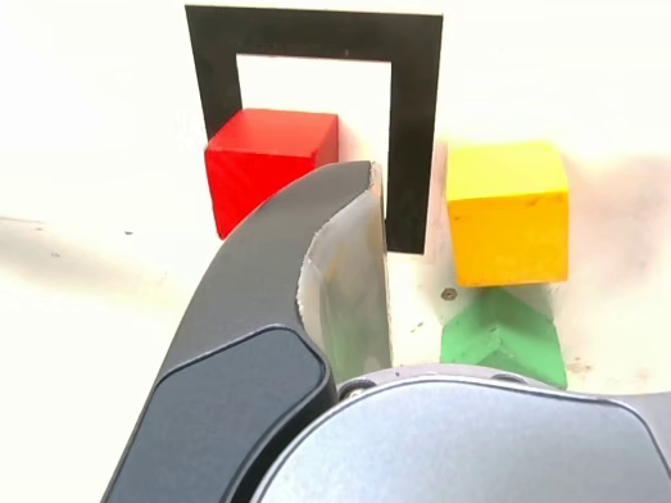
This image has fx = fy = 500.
If you cropped inward from the left edge of this photo, which would be cut off first, the red cube at (x=271, y=162) or the green cube at (x=503, y=336)?
[1] the green cube
[2] the red cube
=> [2] the red cube
In pixel coordinates where y counts downward from the top row, which of the green cube at (x=503, y=336) or the yellow cube at (x=508, y=213) has the smaller y value?
[1] the green cube
[2] the yellow cube
=> [2] the yellow cube
If this camera image were flipped horizontally twice, which side of the red cube at (x=271, y=162) would the yellow cube at (x=508, y=213) be on: right or left?
[1] left
[2] right
=> [2] right
Does a band rising from the image's bottom edge touch the green cube at (x=503, y=336) before it touches the red cube at (x=271, y=162)?
[1] no
[2] yes
=> [2] yes
